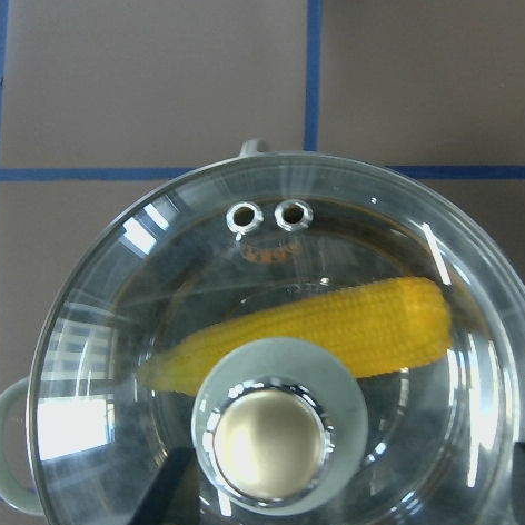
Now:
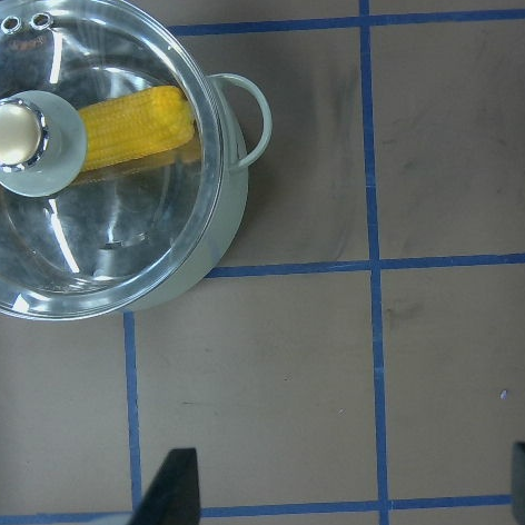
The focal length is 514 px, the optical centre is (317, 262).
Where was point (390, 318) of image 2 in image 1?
out of view
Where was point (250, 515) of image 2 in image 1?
out of view
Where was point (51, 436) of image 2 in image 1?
out of view
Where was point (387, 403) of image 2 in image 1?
out of view
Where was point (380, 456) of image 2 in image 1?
out of view
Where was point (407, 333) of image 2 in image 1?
out of view
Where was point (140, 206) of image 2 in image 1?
hidden
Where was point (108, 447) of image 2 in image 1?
out of view
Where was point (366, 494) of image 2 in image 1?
out of view
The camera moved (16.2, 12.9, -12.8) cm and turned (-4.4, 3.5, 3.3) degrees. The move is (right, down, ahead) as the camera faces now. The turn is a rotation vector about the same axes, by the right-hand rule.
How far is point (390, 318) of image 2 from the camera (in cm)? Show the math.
Same point in image 1: out of view, so can't triangulate
Depth ≈ 50.3 cm
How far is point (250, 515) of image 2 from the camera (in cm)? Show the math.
Same point in image 1: out of view, so can't triangulate
Depth ≈ 50.8 cm
